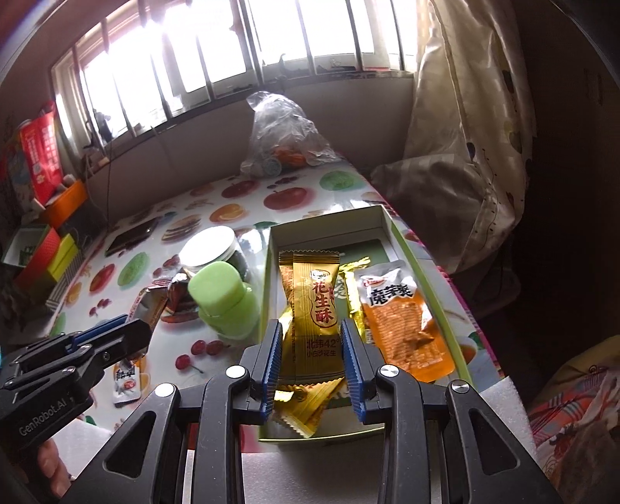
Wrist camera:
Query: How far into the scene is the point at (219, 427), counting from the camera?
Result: In camera coordinates, the point at (219, 427) has a depth of 0.052 meters.
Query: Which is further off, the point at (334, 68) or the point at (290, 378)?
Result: Looking at the point at (334, 68) and the point at (290, 378), the one further back is the point at (334, 68).
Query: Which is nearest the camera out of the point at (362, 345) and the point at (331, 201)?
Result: Out of the point at (362, 345) and the point at (331, 201), closest to the camera is the point at (362, 345).
